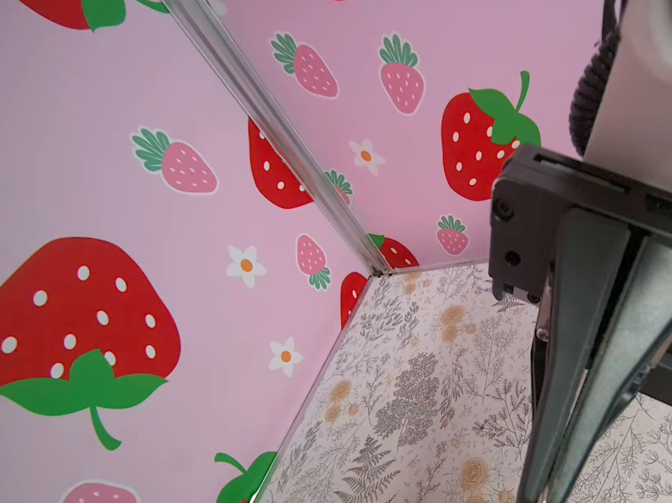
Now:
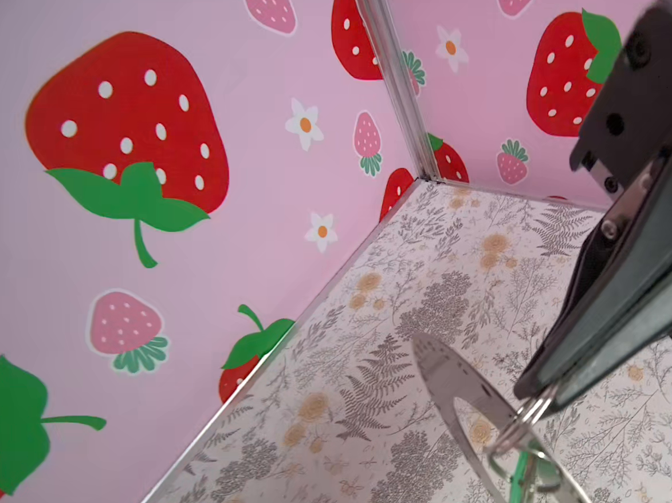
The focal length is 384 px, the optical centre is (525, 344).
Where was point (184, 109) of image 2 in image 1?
[122, 289]
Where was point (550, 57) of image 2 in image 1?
[455, 136]
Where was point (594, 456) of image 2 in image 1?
[593, 498]
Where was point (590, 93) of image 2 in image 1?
[500, 155]
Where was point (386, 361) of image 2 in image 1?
[370, 465]
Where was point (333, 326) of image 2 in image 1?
[313, 445]
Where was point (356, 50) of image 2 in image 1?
[281, 185]
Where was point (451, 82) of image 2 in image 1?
[375, 184]
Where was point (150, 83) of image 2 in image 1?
[84, 278]
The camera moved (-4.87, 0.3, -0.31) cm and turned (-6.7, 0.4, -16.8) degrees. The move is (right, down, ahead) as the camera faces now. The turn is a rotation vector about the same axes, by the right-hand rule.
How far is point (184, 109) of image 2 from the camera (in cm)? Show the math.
Match in image 1: (122, 289)
Lens distortion: small, but non-square pixels can throw off triangulation
Depth by eye ≈ 44.9 cm
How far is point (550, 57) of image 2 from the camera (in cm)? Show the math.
Match in image 1: (455, 136)
Lens distortion: small, but non-square pixels can throw off triangulation
Depth by eye ≈ 57.9 cm
